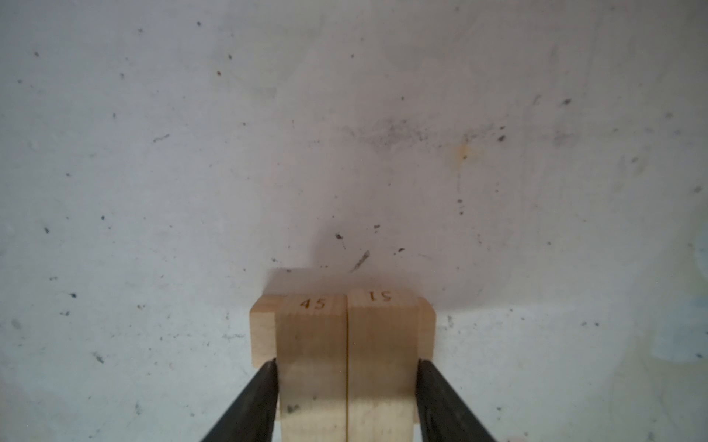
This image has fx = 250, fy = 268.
### how far away is the spot at (x=63, y=109) from the camera in this shot
I need it in centimeters. Reply in plain English.
The depth is 9.9cm.

### how far away is the spot at (x=129, y=339) from the camera in this shot
I need it in centimeters. Reply in plain English.
The depth is 11.8cm.

### how far away is the spot at (x=259, y=377) from the camera in this shot
I need it in centimeters. Reply in plain English.
The depth is 8.2cm.

### how far away is the spot at (x=642, y=70) from the camera in this shot
I need it in centimeters. Reply in plain English.
The depth is 9.5cm.

### how far away is the spot at (x=574, y=127) from the camera in this shot
I need it in centimeters. Reply in plain English.
The depth is 9.9cm.

### how far away is the spot at (x=73, y=322) from the camera in this shot
I need it in centimeters. Reply in plain English.
The depth is 11.6cm.

### distance the spot at (x=73, y=322) and the spot at (x=488, y=331)
I need it in centimeters. Reply in plain English.
Estimated: 19.5cm.

